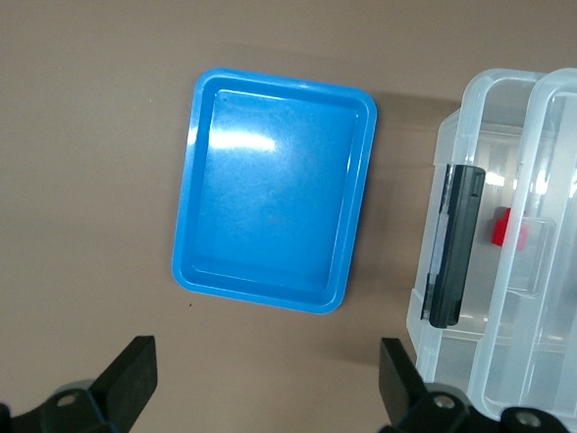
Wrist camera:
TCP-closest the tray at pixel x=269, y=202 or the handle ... the handle
